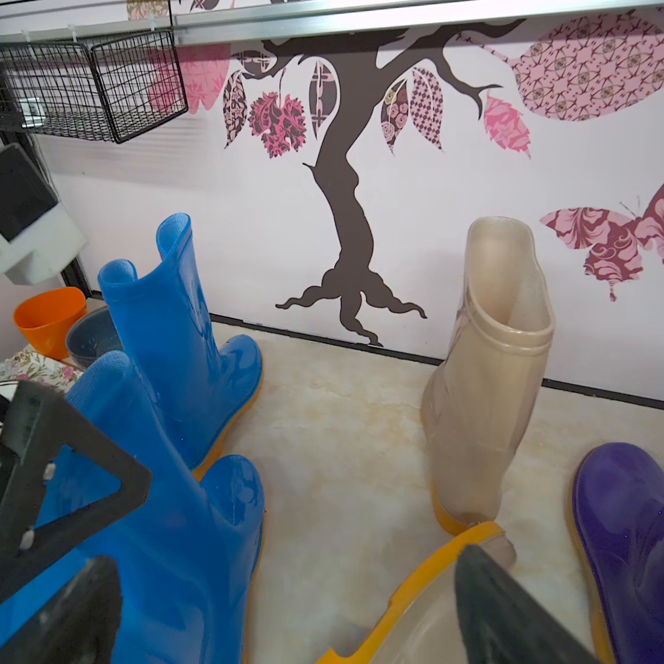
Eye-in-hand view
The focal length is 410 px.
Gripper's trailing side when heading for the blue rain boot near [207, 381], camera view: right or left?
right
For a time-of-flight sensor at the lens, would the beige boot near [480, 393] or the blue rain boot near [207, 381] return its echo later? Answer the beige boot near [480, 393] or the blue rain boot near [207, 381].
the blue rain boot
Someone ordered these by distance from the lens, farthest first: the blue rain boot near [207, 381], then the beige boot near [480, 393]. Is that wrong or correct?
correct
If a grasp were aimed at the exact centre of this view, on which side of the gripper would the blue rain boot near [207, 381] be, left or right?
left
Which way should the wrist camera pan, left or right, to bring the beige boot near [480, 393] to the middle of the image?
right
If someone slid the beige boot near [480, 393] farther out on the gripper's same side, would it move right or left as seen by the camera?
right
